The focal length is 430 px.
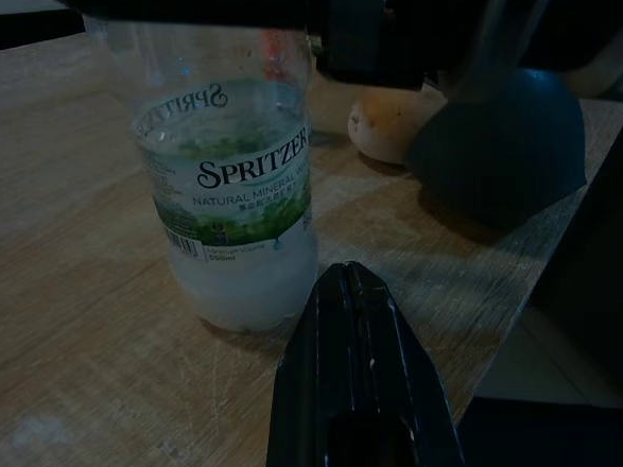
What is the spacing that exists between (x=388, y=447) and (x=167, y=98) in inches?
4.11

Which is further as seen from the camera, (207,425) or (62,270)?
(62,270)

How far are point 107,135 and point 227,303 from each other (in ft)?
0.78

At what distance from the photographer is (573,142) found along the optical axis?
221mm

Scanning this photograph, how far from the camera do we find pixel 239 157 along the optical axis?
5.18 inches

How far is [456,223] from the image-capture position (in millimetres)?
251

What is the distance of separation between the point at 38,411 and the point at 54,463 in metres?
0.02

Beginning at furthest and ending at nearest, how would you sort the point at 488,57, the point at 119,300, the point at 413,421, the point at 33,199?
the point at 33,199 > the point at 119,300 > the point at 488,57 > the point at 413,421

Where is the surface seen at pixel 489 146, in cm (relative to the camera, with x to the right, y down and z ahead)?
(8.9, -4.3, 21.2)

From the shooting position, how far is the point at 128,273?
0.728 ft

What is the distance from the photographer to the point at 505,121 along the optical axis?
0.21 metres

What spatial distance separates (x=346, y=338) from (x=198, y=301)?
0.381ft

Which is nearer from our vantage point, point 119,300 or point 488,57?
point 488,57

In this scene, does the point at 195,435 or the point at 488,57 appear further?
the point at 195,435

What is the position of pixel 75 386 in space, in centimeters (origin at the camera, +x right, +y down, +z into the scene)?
(-9.5, 6.2, 17.2)

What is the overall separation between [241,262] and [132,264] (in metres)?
0.10

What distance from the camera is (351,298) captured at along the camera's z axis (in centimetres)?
8.5

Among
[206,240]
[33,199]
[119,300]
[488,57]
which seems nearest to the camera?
[488,57]

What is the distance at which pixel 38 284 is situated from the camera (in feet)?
0.71

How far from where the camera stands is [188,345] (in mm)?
188

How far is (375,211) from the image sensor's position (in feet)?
0.85

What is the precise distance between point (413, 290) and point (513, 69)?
0.433ft

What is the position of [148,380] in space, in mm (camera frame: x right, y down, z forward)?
(-67, 60, 175)
